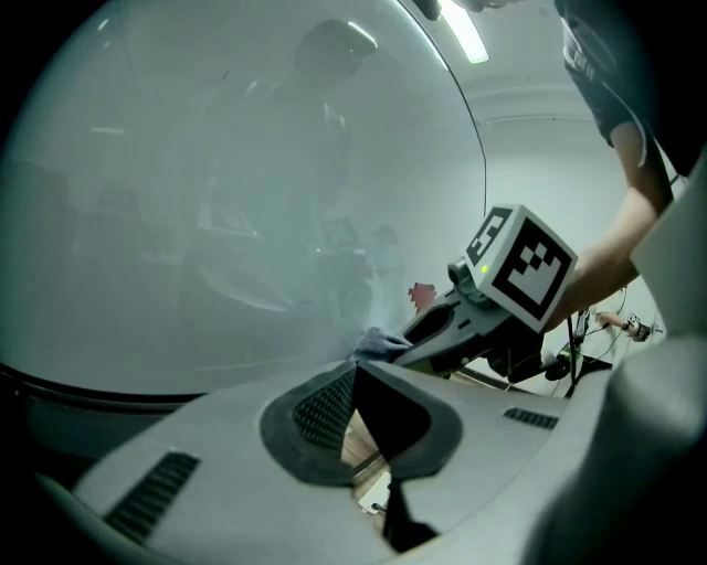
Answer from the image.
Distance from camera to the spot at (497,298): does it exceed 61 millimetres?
yes
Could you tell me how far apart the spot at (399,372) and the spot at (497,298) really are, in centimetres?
7.9
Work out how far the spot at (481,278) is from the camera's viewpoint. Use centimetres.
9.6
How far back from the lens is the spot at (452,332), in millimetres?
132
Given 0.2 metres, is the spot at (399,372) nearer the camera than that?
yes
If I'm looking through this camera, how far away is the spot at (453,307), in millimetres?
161
